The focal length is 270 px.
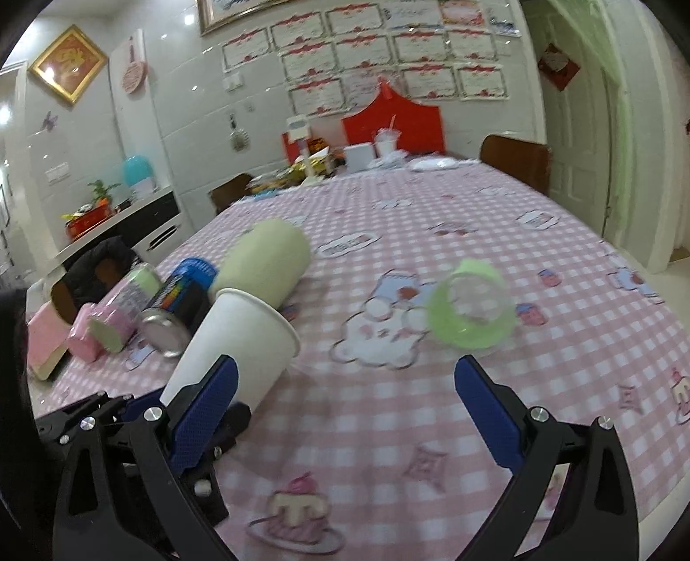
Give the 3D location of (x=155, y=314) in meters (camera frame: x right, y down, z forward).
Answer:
(-0.172, 0.031, 0.204)

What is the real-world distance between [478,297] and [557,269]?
0.402 feet

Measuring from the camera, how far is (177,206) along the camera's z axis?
137.2cm

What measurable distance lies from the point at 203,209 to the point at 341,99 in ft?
3.23

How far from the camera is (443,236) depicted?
339 mm

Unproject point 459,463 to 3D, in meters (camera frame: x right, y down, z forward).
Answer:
(0.062, 0.100, 0.114)

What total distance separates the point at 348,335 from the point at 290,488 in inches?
5.16

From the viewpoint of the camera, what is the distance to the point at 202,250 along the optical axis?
1.657ft

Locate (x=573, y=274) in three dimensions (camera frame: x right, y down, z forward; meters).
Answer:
(0.244, -0.007, 0.214)

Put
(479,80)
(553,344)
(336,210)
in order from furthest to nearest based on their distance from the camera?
(479,80)
(336,210)
(553,344)

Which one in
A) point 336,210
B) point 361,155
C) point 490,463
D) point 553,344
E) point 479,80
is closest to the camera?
point 490,463

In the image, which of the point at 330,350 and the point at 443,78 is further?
the point at 443,78

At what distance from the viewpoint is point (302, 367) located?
20.3cm

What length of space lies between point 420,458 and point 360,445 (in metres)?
0.04

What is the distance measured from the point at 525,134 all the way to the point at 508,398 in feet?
5.00

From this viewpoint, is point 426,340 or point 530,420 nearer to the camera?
point 530,420

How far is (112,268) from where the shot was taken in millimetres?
792

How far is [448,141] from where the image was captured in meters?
1.13

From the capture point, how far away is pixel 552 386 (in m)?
0.13

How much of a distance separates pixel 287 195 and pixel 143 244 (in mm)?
939

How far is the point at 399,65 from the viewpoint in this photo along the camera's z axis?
94.8 cm

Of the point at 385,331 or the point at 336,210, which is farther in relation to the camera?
the point at 336,210

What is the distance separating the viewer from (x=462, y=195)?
469 millimetres
